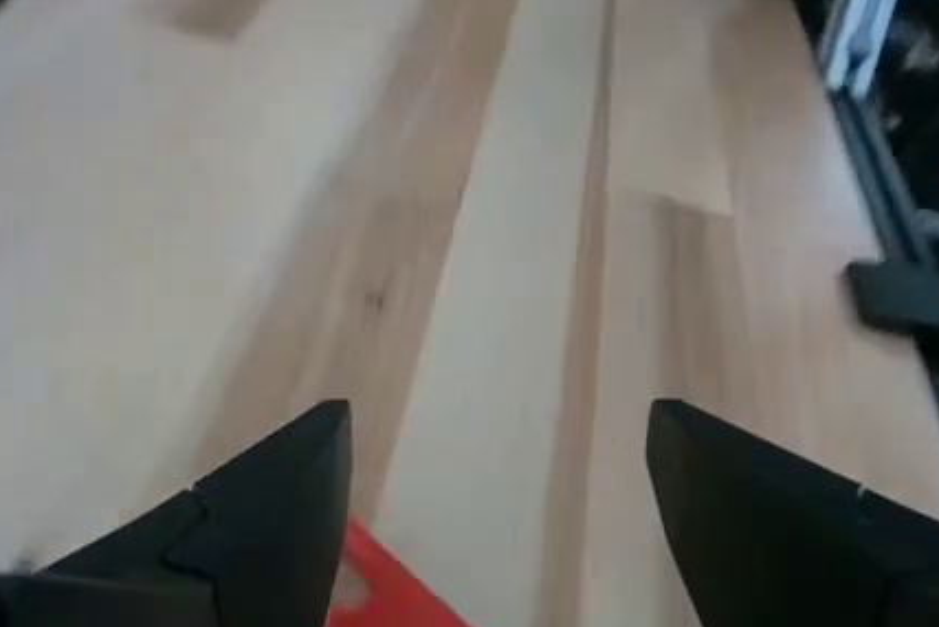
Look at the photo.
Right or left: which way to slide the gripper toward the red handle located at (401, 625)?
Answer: Easy: left.
